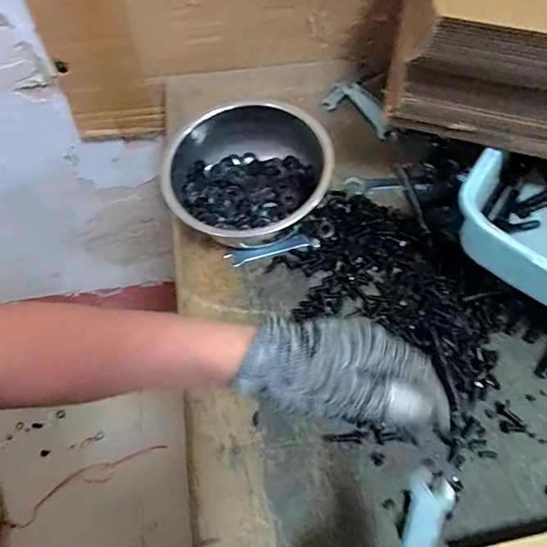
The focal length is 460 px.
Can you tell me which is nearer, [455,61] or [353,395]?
[353,395]

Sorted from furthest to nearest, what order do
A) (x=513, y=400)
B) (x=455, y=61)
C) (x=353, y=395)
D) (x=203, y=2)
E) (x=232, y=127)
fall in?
(x=203, y=2) → (x=232, y=127) → (x=513, y=400) → (x=455, y=61) → (x=353, y=395)

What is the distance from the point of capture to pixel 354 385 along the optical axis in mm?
280

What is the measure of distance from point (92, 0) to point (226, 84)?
0.628ft

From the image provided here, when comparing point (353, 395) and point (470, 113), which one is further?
point (470, 113)

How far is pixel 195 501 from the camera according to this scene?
372 millimetres

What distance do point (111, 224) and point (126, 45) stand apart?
0.389 meters

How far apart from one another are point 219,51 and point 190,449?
1.739 ft

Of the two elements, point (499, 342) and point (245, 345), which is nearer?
point (245, 345)

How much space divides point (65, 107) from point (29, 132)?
7.4 centimetres

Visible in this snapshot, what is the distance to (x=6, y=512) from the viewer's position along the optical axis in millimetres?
1022

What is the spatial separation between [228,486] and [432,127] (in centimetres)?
37.8

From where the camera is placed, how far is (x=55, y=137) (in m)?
0.727

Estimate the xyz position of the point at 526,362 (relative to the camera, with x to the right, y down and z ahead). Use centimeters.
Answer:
(24.2, 8.5, 44.3)

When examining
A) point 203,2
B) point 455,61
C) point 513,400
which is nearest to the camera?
point 455,61

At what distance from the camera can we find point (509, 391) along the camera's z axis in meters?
0.425

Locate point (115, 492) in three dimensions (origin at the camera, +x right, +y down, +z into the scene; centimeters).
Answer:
(-35.5, 49.1, 104.0)

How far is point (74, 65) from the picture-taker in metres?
0.639

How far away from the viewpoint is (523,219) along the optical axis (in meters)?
0.468

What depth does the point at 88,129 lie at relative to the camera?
725 mm

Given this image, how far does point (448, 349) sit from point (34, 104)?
2.127 ft

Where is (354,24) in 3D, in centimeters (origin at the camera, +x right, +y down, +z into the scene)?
(11.6, -35.5, 66.2)

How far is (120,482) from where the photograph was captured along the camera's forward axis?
41.18 inches
